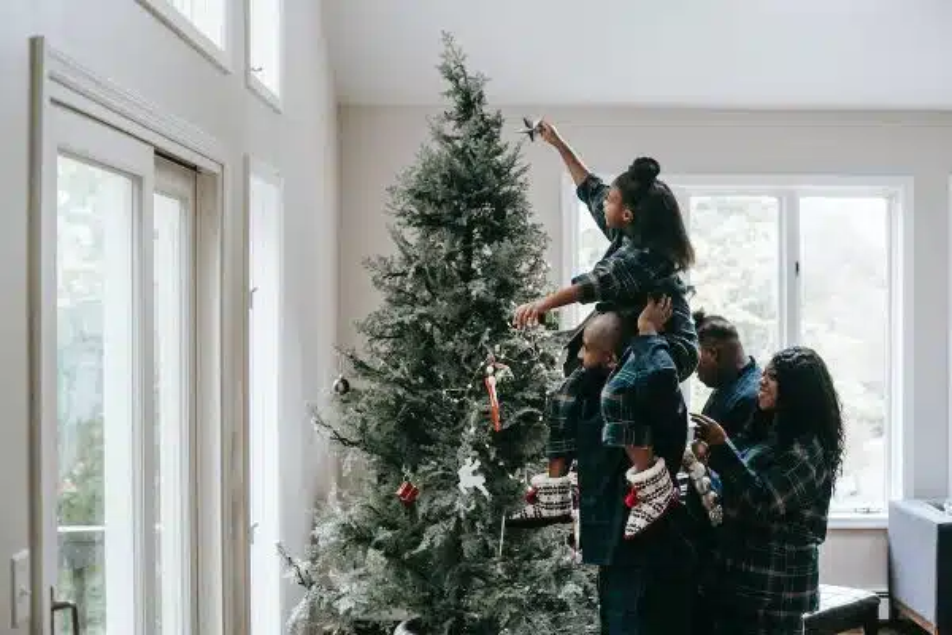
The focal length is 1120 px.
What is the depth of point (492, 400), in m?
2.34
